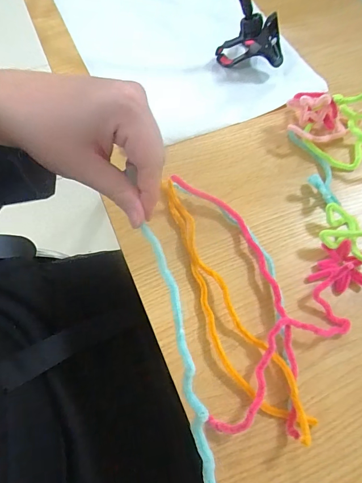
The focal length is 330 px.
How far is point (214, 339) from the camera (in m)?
0.300
